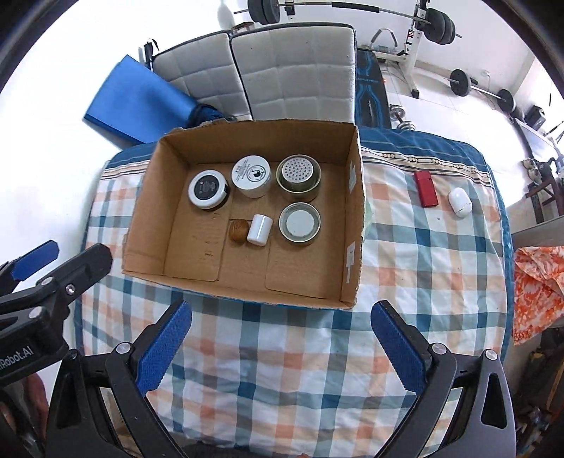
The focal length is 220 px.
Q: Given the point at (201, 155) and the white lid at pixel (300, 223), return the one farther from the camera.
A: Looking at the point at (201, 155) and the white lid at pixel (300, 223), the one further back is the point at (201, 155).
Q: Given the white-rimmed black-topped jar at pixel (208, 189) and the point at (322, 316), return the one farther from the camera.
A: Looking at the white-rimmed black-topped jar at pixel (208, 189) and the point at (322, 316), the one further back is the white-rimmed black-topped jar at pixel (208, 189).
Q: How far is the small white cylinder at pixel (260, 229) from me, looking through this camera?
A: By my estimate, the small white cylinder at pixel (260, 229) is 33.5 cm from the camera.
Q: What's the camera depth reading for the white tub at pixel (251, 175)?
A: In camera coordinates, the white tub at pixel (251, 175) has a depth of 34.4 cm.
Q: What's the range from the camera to the red block at pixel (425, 187)?
A: The photo places the red block at pixel (425, 187) at a depth of 32.0 cm.
Q: Range to the brown walnut-like ball at pixel (237, 230)?
A: The z-distance from the camera to the brown walnut-like ball at pixel (237, 230) is 34.6 cm.
Q: What's the as-the-crow-flies distance from the red block at pixel (425, 187) to the brown walnut-like ball at pixel (237, 230)?
A: The red block at pixel (425, 187) and the brown walnut-like ball at pixel (237, 230) are 34.3 cm apart.
Q: How far off is the point at (280, 131) from whoever took this picture?
A: Seen from the camera, the point at (280, 131) lies at a depth of 30.5 cm.
